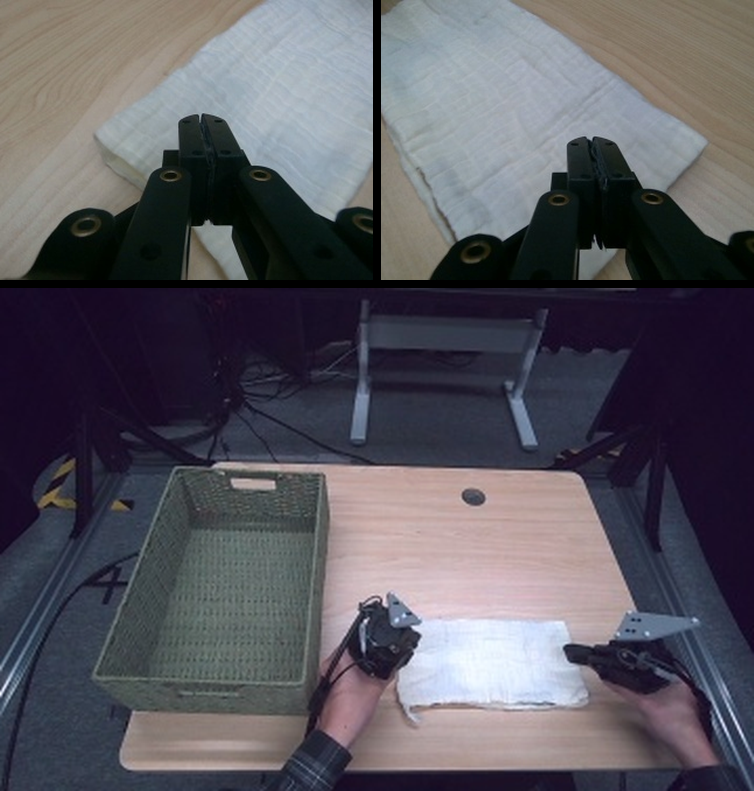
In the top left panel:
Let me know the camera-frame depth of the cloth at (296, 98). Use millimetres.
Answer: Estimated at 192mm.
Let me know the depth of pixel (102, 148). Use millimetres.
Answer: Estimated at 163mm.
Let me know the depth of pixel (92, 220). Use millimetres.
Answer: Estimated at 62mm.
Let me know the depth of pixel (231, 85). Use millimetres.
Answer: Estimated at 193mm.
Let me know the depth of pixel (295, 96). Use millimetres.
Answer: Estimated at 193mm.
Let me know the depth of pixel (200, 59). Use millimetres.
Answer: Estimated at 202mm.
